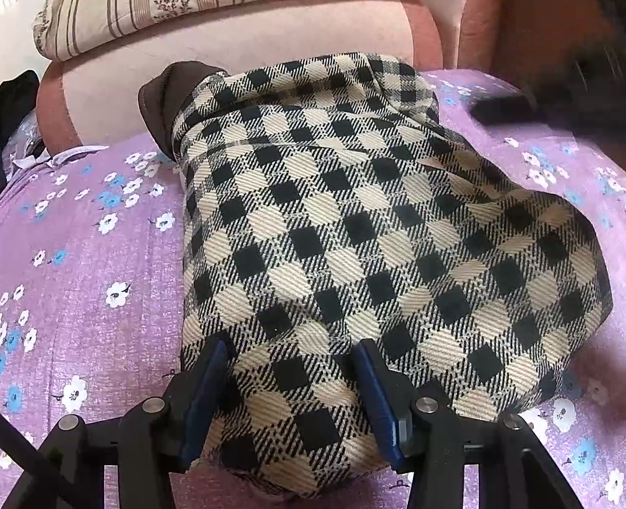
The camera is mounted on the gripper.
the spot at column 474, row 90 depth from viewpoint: 41.0 cm
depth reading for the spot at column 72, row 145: 37.9 cm
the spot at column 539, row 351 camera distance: 10.1 cm
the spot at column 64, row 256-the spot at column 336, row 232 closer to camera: The spot at column 336, row 232
